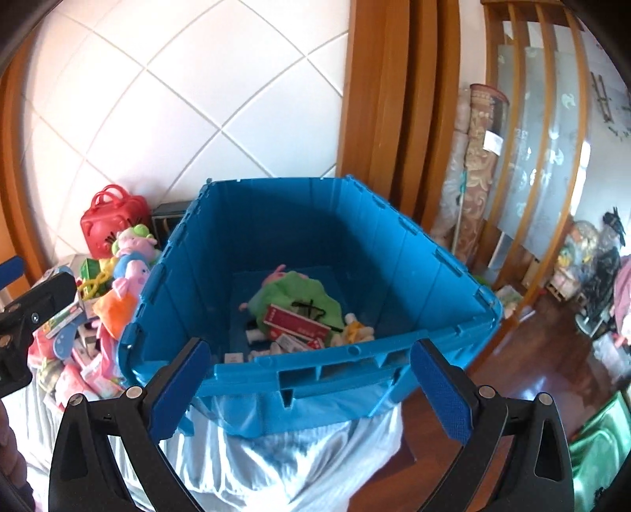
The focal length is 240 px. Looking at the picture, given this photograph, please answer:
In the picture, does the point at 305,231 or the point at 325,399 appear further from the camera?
the point at 305,231

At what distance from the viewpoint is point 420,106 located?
69.1 cm

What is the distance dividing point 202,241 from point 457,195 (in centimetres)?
107.2

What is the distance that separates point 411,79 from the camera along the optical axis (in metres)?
0.65

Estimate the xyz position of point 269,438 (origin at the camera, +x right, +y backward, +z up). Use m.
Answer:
(-0.077, -0.365, -0.315)

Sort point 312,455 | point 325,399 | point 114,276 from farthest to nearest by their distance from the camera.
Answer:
1. point 114,276
2. point 312,455
3. point 325,399

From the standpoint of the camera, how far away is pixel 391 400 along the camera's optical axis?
331 mm

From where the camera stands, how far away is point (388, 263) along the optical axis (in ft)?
1.49

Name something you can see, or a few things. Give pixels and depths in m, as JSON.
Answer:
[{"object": "green plush", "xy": [299, 295], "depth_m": 0.570}, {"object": "red box", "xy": [298, 321], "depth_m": 0.511}]

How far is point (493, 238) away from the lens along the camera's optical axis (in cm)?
113.8

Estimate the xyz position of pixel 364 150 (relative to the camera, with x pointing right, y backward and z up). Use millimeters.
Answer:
(195, -800, 433)

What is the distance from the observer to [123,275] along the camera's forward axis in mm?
458

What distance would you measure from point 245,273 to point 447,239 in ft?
3.21

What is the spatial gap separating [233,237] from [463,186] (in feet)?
3.37

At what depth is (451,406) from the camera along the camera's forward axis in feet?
0.24

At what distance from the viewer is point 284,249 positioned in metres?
0.73

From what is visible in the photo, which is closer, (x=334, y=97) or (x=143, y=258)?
(x=143, y=258)

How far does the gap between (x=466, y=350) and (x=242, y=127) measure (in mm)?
894
